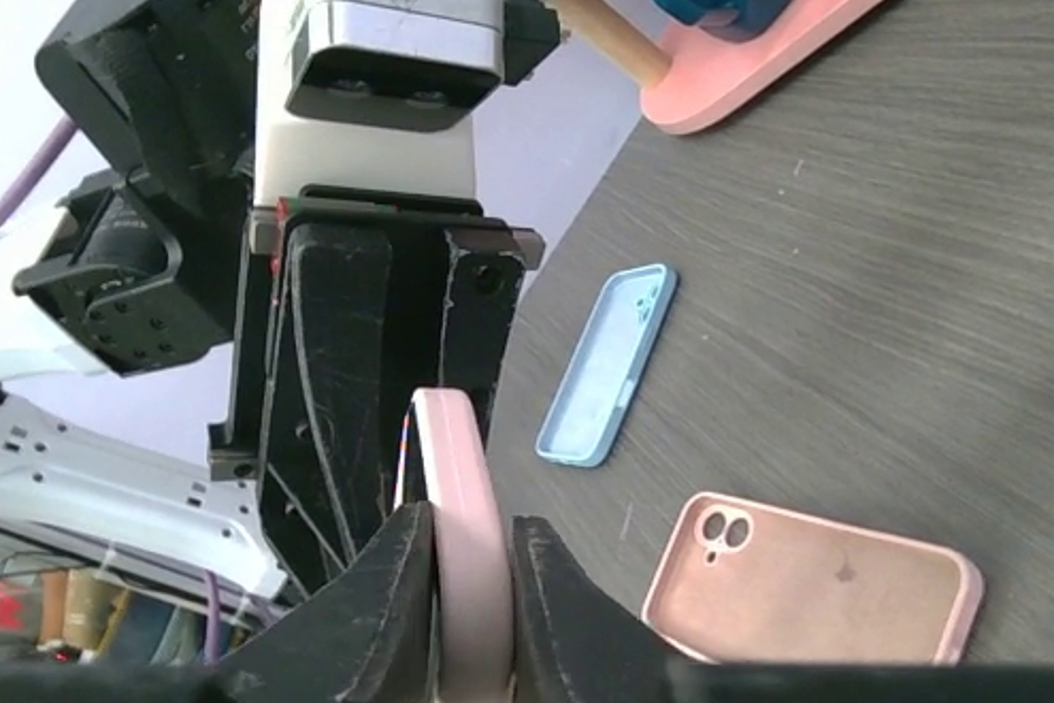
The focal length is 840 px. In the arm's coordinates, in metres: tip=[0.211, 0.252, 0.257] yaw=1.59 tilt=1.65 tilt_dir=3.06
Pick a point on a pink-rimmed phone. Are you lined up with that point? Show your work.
Pink-rimmed phone: at (443, 469)
Where the gripper would land if lowered straight down: (470, 532)
Error right in the image ≈ 0.008 m (measured parallel to the ground, though from here the point appears left of the landing spot)
Error up in the image ≈ 0.002 m
Image right, in the arm's axes = (cos(yaw), sin(yaw)) = (cos(1.59), sin(1.59)) = (-0.019, 1.000)
Image up, in the arm's axes = (-sin(yaw), cos(yaw)) = (-1.000, -0.019)
Move = error right · image right + error up · image up = 0.008 · (-0.019, 1.000) + 0.002 · (-1.000, -0.019) = (-0.002, 0.008) m
Goal = tip + move = (0.211, 0.252) + (-0.002, 0.008) = (0.209, 0.260) m
Distance to move = √((-0.002)² + 0.008²) = 0.008 m
Lined up (within 0.02 m)? 0.008 < 0.02, so yes
